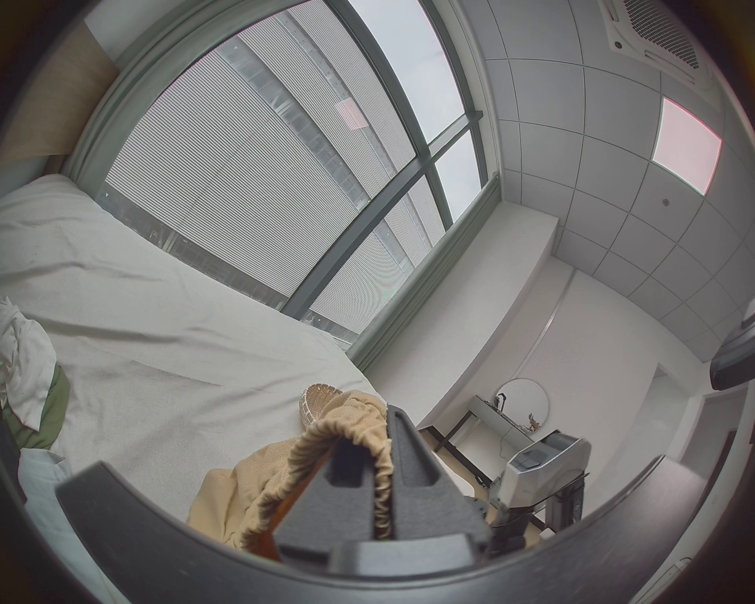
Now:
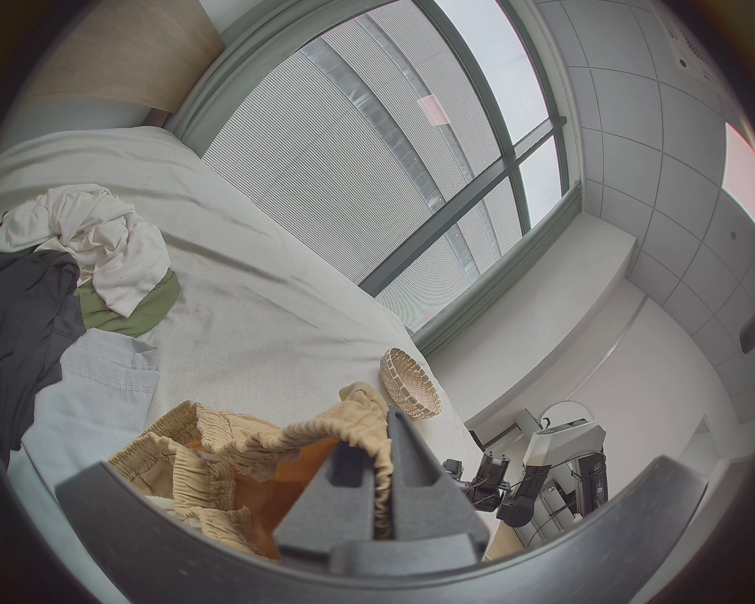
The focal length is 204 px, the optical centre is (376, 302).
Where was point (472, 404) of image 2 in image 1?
[422, 403]
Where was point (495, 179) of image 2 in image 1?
[412, 178]
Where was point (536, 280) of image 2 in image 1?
[464, 273]
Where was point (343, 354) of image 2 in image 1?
[253, 408]
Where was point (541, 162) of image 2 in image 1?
[458, 158]
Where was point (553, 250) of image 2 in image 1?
[477, 241]
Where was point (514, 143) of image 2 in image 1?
[429, 142]
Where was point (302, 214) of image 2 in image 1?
[207, 243]
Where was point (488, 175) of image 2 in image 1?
[406, 175]
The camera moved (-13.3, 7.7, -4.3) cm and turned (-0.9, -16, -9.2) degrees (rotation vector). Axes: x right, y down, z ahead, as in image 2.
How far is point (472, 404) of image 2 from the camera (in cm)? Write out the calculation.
Match in image 1: (422, 403)
Lens distortion: too large to triangulate
Depth by eye: about 167.3 cm
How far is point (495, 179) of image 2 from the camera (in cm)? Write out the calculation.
Match in image 1: (412, 178)
Lens distortion: too large to triangulate
Depth by eye: about 126.0 cm
